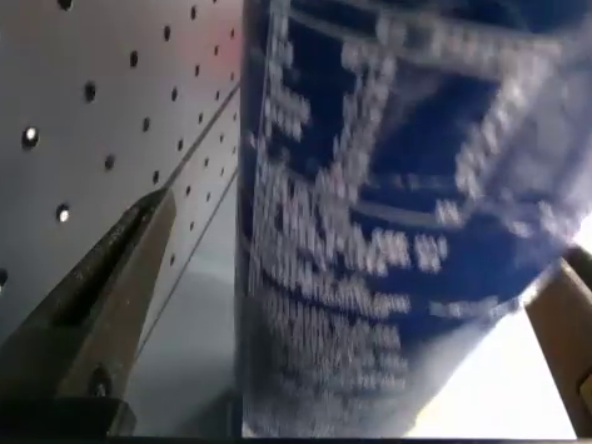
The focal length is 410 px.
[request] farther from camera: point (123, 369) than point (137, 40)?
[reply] no
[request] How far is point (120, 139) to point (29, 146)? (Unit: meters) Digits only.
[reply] 0.040
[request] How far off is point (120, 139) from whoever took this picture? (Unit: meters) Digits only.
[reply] 0.138
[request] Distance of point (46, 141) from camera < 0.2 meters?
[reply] yes
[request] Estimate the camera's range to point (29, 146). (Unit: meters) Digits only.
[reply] 0.100
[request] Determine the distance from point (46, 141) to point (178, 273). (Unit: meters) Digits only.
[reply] 0.113
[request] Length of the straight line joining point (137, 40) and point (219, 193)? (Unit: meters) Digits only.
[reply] 0.125
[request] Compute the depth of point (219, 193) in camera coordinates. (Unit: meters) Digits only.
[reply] 0.253
